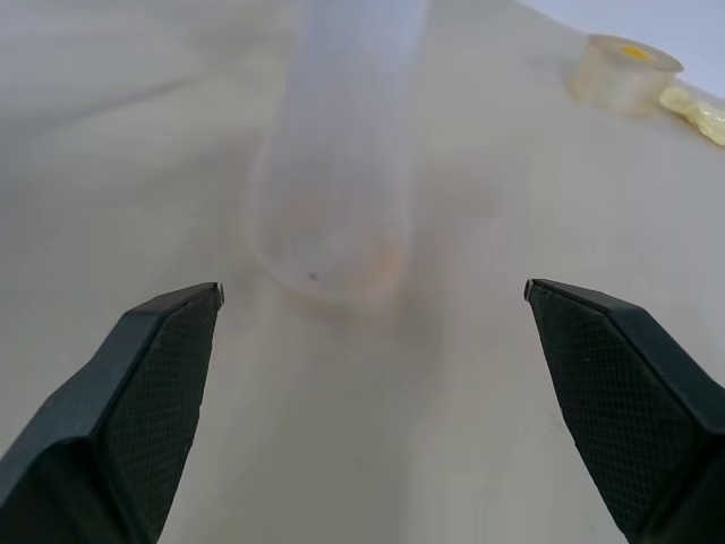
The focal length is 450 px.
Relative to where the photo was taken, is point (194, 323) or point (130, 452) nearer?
point (130, 452)

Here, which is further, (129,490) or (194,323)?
(194,323)

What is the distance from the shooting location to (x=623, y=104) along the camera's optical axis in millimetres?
453

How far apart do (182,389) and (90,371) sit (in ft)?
0.058

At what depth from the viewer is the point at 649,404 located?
63 millimetres

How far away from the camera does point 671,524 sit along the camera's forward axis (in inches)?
2.39

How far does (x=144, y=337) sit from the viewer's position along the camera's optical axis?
0.068 metres

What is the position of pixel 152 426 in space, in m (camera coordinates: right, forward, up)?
(-0.030, 0.066, -0.023)

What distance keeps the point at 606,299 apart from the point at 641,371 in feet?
0.060

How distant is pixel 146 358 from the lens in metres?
0.065

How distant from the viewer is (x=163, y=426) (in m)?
0.069

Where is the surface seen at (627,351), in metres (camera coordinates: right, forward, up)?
(0.041, 0.068, -0.012)

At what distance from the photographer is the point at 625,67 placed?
0.438m

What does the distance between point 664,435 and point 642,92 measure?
49.7 centimetres

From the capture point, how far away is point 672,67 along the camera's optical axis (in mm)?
443

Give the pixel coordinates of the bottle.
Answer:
(340,146)
